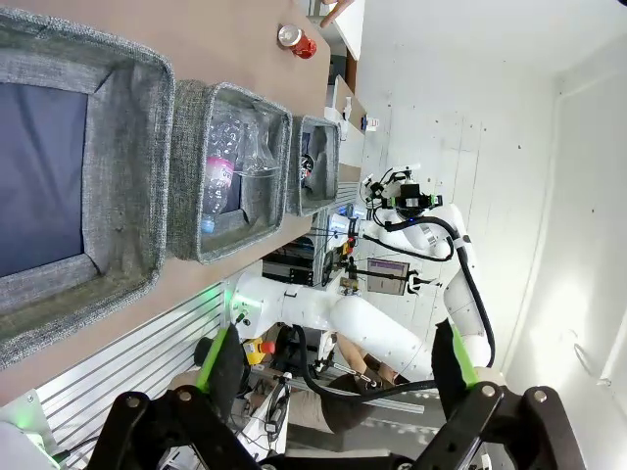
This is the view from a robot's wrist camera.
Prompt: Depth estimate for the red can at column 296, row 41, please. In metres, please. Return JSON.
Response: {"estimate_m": 0.65}

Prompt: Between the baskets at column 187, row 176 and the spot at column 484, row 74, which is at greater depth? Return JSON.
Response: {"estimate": "spot at column 484, row 74"}

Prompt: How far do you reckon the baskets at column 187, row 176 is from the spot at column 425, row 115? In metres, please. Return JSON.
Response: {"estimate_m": 3.42}

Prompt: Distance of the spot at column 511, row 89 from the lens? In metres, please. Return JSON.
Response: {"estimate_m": 3.04}

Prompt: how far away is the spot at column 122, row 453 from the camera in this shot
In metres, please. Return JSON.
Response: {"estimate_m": 0.07}

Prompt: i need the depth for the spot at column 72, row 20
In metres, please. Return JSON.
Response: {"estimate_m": 0.23}

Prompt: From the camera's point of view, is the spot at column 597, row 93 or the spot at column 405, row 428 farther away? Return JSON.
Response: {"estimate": "spot at column 405, row 428"}

